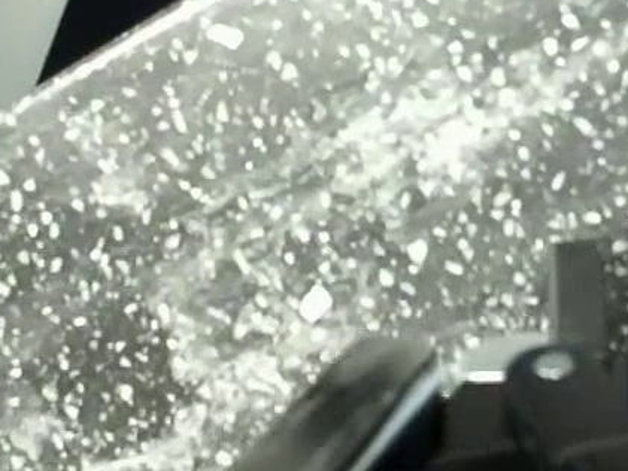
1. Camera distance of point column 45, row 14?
It's 0.26 meters away.
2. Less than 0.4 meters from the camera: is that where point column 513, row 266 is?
yes
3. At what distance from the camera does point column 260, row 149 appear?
About 0.20 meters.
